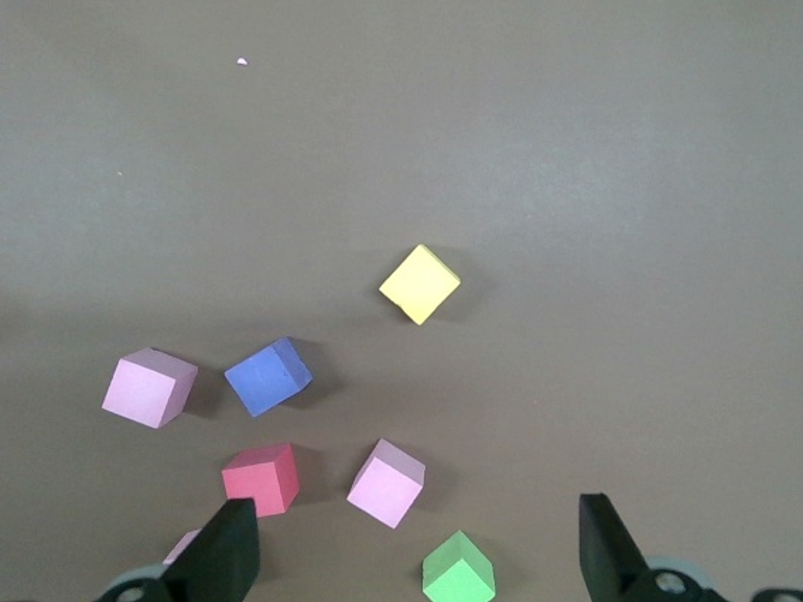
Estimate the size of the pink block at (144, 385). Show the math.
True span ≈ 7.9 cm
Endpoints: (115, 374), (186, 401)
Apparent span = √((186 − 115)² + (401 − 374)²) = 76 px
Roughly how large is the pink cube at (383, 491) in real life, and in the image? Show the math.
True span ≈ 7.6 cm
Endpoints: (369, 514), (407, 454)
Apparent span = √((407 − 369)² + (514 − 454)²) = 71 px
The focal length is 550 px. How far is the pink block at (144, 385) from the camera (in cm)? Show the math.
Depth = focal length × true span ÷ apparent span = 550 × 7.9 ÷ 76 = 57.2 cm
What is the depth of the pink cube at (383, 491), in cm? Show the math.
Depth = focal length × true span ÷ apparent span = 550 × 7.6 ÷ 71 = 58.9 cm
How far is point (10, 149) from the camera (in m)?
0.60
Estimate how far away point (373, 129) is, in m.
0.60
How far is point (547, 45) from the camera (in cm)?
58.9
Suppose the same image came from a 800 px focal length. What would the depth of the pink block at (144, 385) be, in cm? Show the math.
Depth = focal length × true span ÷ apparent span = 800 × 7.9 ÷ 76 = 83.2 cm
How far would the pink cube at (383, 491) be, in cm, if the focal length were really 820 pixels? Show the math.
Depth = focal length × true span ÷ apparent span = 820 × 7.6 ÷ 71 = 87.8 cm
